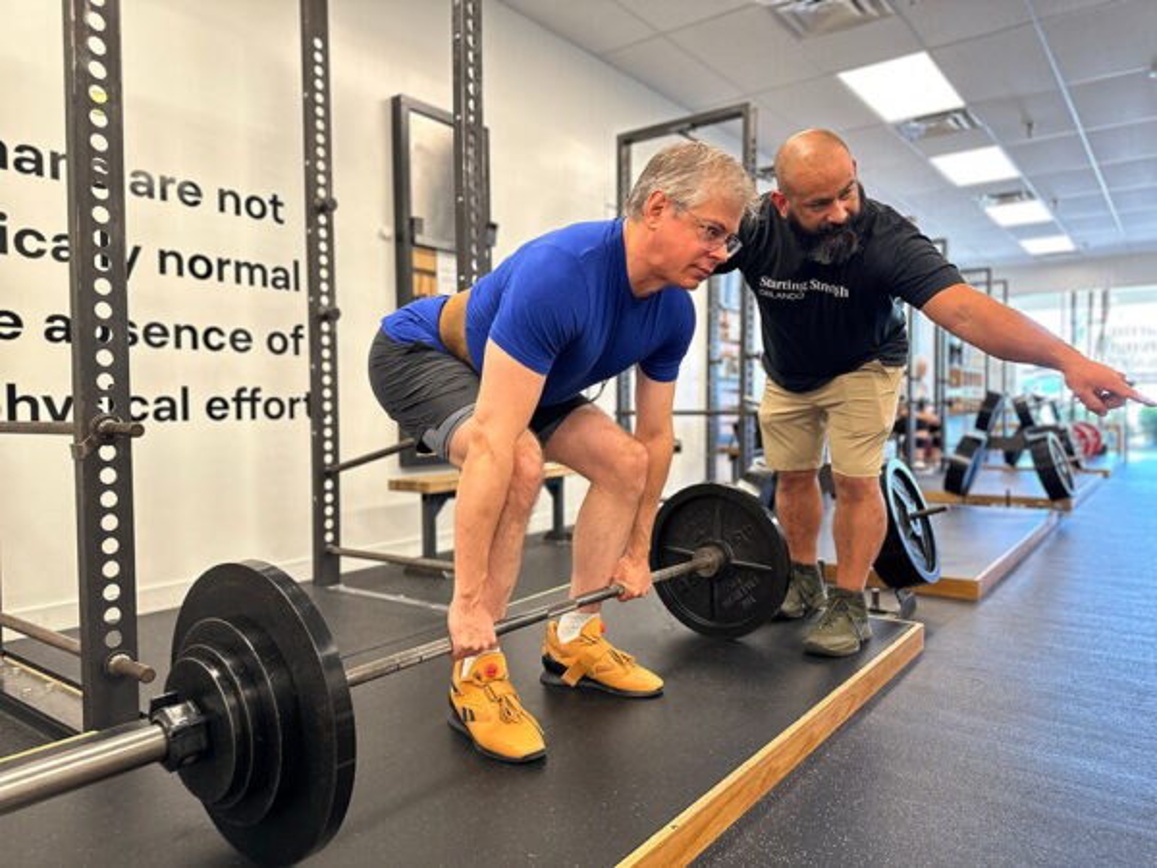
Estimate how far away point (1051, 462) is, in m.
4.531
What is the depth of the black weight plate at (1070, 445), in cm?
657.4
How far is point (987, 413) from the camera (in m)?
5.156
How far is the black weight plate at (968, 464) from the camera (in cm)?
455.5
